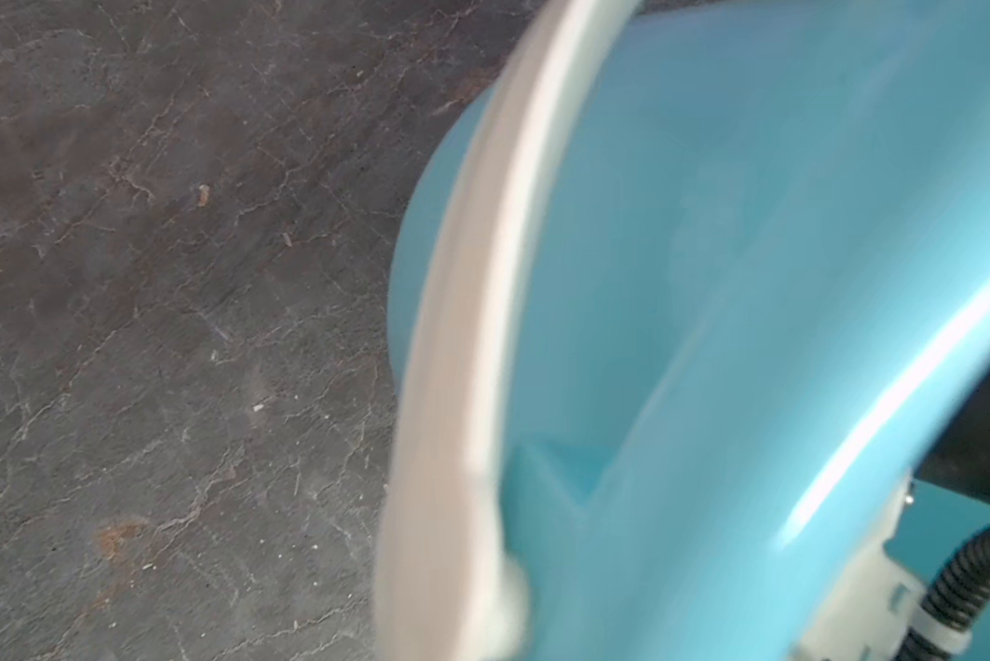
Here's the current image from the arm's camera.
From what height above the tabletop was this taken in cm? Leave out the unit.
29.0
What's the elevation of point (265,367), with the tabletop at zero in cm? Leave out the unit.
0.0
